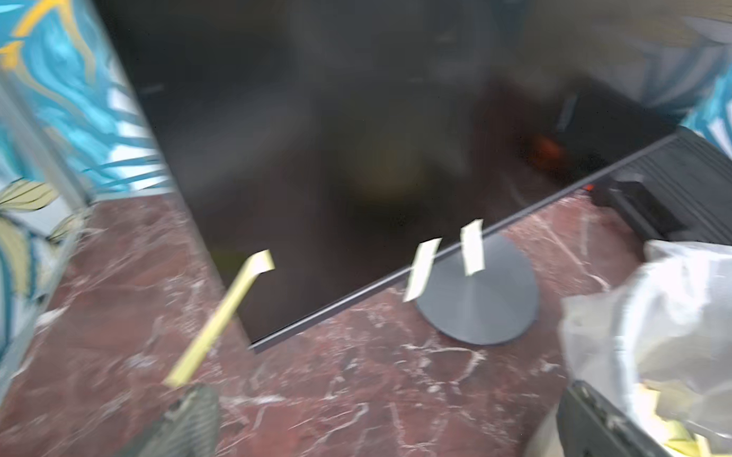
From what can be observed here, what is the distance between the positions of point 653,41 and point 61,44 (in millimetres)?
703

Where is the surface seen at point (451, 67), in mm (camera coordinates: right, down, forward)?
(47, -83, 186)

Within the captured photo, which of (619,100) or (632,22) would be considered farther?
(619,100)

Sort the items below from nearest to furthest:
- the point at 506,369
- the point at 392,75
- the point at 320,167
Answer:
the point at 392,75, the point at 320,167, the point at 506,369

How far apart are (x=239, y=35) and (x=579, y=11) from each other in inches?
8.14

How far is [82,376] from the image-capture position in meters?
0.466

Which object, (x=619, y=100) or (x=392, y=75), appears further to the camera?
(x=619, y=100)

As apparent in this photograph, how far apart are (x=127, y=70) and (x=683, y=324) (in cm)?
35.1

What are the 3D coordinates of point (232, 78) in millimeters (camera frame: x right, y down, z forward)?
(-52, -55, 138)

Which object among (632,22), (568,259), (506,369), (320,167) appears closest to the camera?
(320,167)

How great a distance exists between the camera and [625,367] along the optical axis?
19.5 centimetres

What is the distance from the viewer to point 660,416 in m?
0.369

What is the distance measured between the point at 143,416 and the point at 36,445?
10.2cm

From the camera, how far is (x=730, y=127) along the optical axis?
0.637m

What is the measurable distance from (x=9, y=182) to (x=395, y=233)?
608 millimetres

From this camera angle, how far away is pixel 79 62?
1.706 feet

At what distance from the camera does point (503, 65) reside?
0.206 meters

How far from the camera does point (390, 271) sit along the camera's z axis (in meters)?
0.330

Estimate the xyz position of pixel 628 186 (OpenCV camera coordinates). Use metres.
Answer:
(0.466, -0.070, 0.596)

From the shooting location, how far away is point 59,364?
1.559 feet

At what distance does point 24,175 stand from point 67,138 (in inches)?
3.02

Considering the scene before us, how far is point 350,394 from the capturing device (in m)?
0.452

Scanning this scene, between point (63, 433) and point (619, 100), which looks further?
point (63, 433)
